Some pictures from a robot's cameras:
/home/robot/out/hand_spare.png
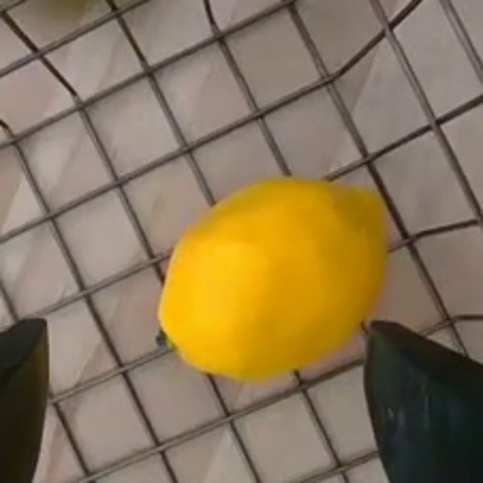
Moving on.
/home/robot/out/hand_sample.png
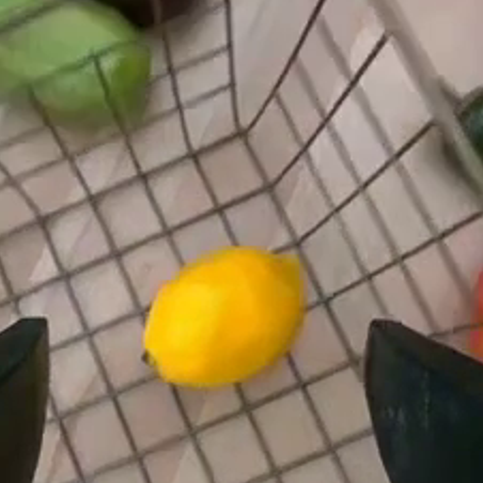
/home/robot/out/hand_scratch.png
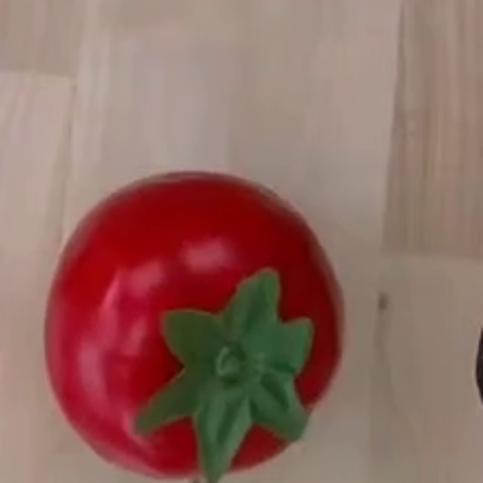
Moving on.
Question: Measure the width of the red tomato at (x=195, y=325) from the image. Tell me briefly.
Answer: Edge to edge, the red tomato at (x=195, y=325) spans 6.4 cm.

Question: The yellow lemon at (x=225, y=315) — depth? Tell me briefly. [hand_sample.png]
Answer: The depth of the yellow lemon at (x=225, y=315) is 26.5 cm.

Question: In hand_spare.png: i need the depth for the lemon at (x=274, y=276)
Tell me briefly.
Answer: The distance between the lens and the lemon at (x=274, y=276) is 18.2 cm.

